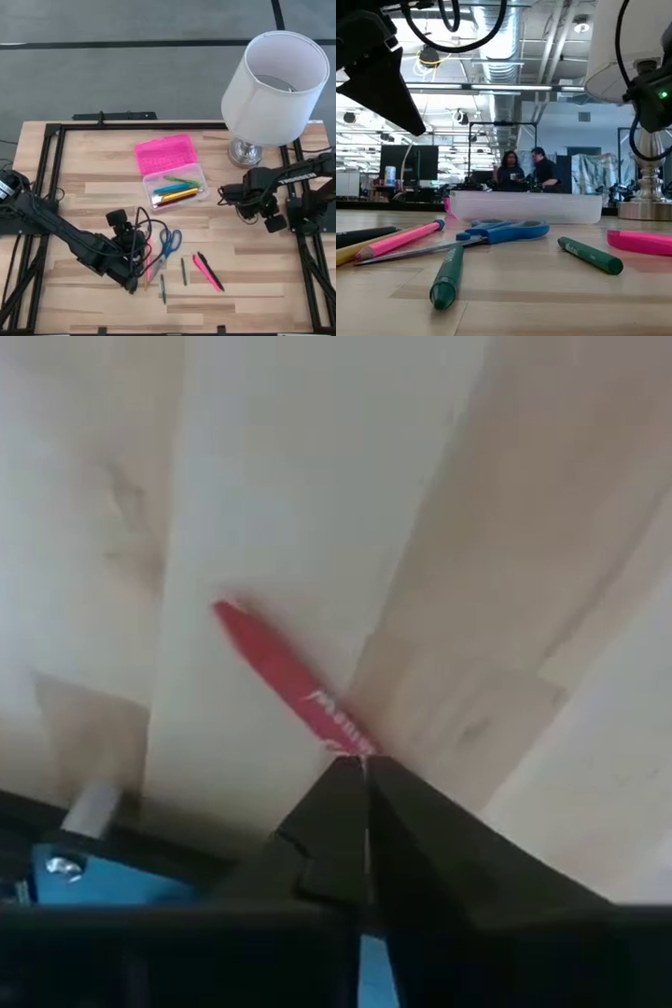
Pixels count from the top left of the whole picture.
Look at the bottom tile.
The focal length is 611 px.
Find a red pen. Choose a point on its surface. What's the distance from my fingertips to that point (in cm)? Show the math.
Where the fingertips would meet: pixel (364, 779), depth ≈ 10.9 cm
Red pen: pixel (290, 680), depth ≈ 13.5 cm
Forward = object depth - fingertip depth = 13.5 - 10.9 = 2.6 cm
Right of the fingertips ≈ -1.4 cm
Down from the fingertips ≈ -1.7 cm
Total distance = √(forward² + right² + down²) = √(2.6² + (-1.4)² + (-1.7)²) = 3.4 cm
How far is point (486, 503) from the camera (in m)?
0.105
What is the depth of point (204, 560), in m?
0.122
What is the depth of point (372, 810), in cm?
8.9
